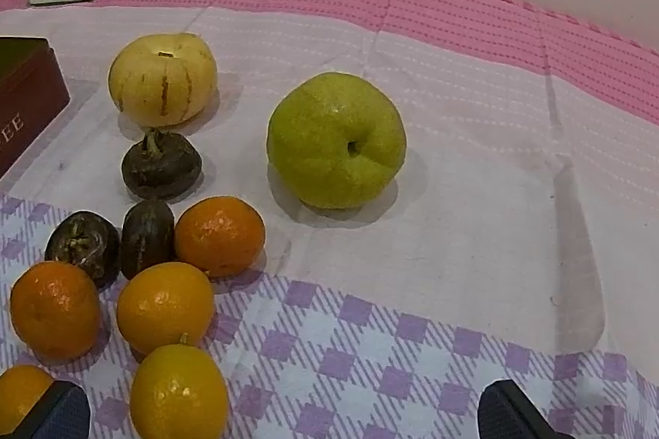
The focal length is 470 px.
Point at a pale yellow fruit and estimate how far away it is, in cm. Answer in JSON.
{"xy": [163, 77], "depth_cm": 22.3}
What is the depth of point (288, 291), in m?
0.19
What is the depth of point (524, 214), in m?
0.21
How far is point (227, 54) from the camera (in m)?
0.31
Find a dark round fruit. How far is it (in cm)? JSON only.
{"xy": [163, 165], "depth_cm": 21.2}
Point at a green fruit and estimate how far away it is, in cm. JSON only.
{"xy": [335, 138], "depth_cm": 18.6}
